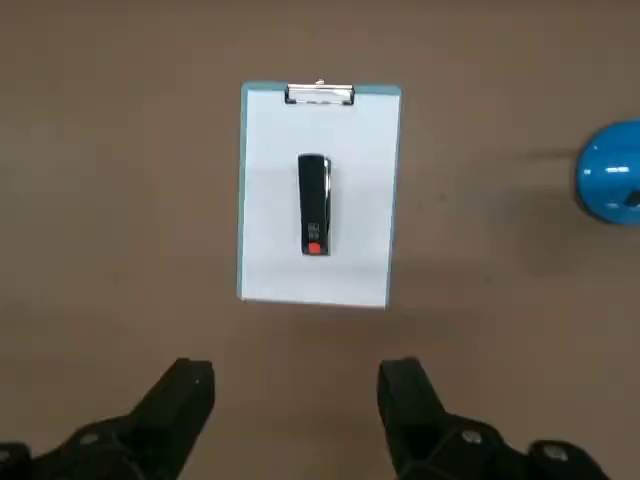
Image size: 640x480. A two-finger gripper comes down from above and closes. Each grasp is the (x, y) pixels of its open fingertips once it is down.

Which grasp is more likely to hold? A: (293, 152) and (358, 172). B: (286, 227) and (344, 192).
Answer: B

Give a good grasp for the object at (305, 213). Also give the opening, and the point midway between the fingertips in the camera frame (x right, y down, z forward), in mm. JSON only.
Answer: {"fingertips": [[294, 206], [336, 206]], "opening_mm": 55, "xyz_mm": [-10, -50, 512]}

